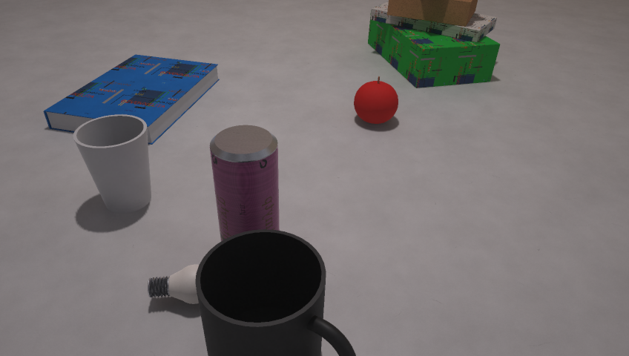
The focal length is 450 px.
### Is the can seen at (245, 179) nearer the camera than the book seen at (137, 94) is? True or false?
True.

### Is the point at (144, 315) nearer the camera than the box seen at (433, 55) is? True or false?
True.

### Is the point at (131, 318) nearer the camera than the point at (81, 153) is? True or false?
True.

